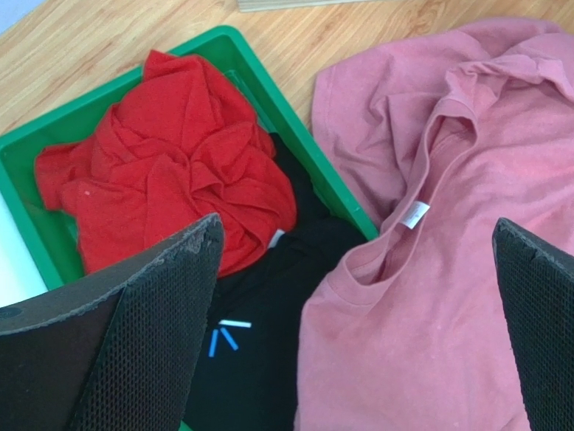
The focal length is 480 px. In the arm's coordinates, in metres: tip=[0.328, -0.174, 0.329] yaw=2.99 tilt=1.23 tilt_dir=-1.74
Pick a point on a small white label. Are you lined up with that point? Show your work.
Small white label: pixel (420, 208)
Spot straight below the gripper: (346, 297)
Error right in the picture ≈ 0.062 m
Error up in the picture ≈ 0.079 m
Picture right, in the arm's axes = (cos(yaw), sin(yaw)) = (cos(2.99), sin(2.99)) = (-0.989, 0.151)
Picture up, in the arm's axes = (-sin(yaw), cos(yaw)) = (-0.151, -0.989)
Move = error right · picture right + error up · picture up = 0.062 · (-0.989, 0.151) + 0.079 · (-0.151, -0.989) = (-0.073, -0.069) m
New position = tip + move = (0.328, -0.174) + (-0.073, -0.069) = (0.255, -0.243) m
Distance to move = √((-0.073)² + (-0.069)²) = 0.100 m
Lined up (within 0.02 m)? 0.100 ≥ 0.02, so no
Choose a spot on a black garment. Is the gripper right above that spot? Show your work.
Black garment: pixel (243, 395)
Spot straight below the gripper: (346, 297)
Error right in the picture ≈ -0.082 m
Error up in the picture ≈ -0.071 m
Picture right, in the arm's axes = (cos(yaw), sin(yaw)) = (cos(2.99), sin(2.99)) = (-0.989, 0.151)
Picture up, in the arm's axes = (-sin(yaw), cos(yaw)) = (-0.151, -0.989)
Move = error right · picture right + error up · picture up = -0.082 · (-0.989, 0.151) + (-0.071) · (-0.151, -0.989) = (0.092, 0.058) m
New position = tip + move = (0.328, -0.174) + (0.092, 0.058) = (0.420, -0.116) m
Distance to move = √(0.092² + 0.058²) = 0.109 m
Lined up (within 0.02 m)? 0.109 ≥ 0.02, so no
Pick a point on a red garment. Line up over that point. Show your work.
Red garment: pixel (173, 164)
Spot straight below the gripper: (346, 297)
Error right in the picture ≈ -0.150 m
Error up in the picture ≈ 0.113 m
Picture right, in the arm's axes = (cos(yaw), sin(yaw)) = (cos(2.99), sin(2.99)) = (-0.989, 0.151)
Picture up, in the arm's axes = (-sin(yaw), cos(yaw)) = (-0.151, -0.989)
Move = error right · picture right + error up · picture up = -0.150 · (-0.989, 0.151) + 0.113 · (-0.151, -0.989) = (0.131, -0.134) m
New position = tip + move = (0.328, -0.174) + (0.131, -0.134) = (0.459, -0.308) m
Distance to move = √(0.131² + (-0.134)²) = 0.187 m
Lined up before the move (within 0.02 m)? 0.187 ≥ 0.02, so no
